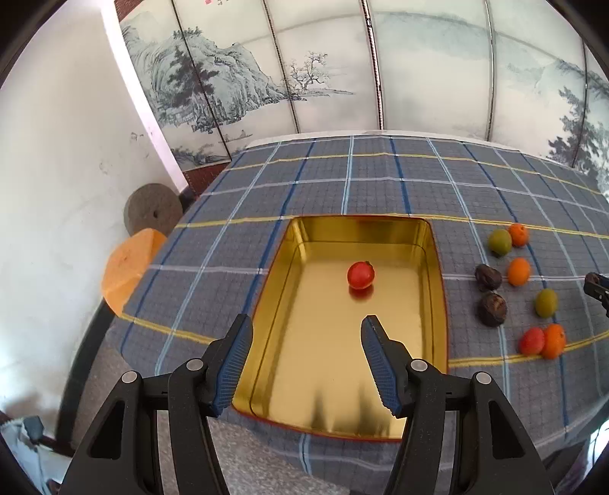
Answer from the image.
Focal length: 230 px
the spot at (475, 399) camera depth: 2 inches
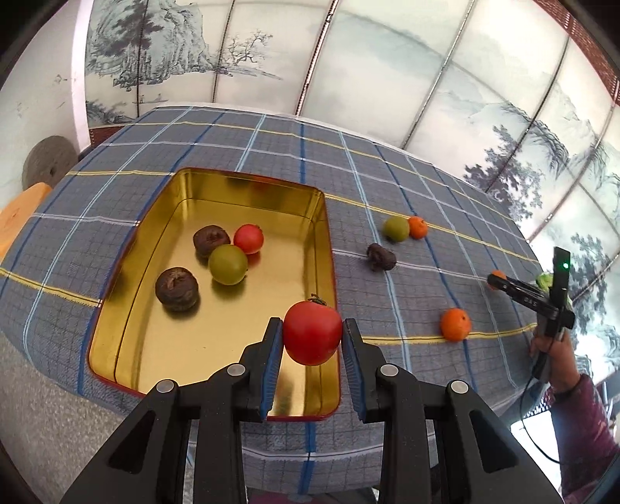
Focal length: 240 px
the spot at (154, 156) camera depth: 12 inches
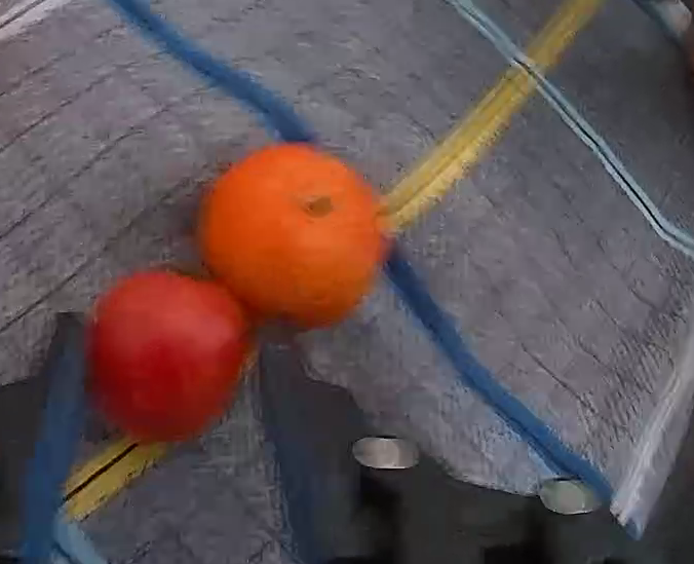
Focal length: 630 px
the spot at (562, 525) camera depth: 3 inches
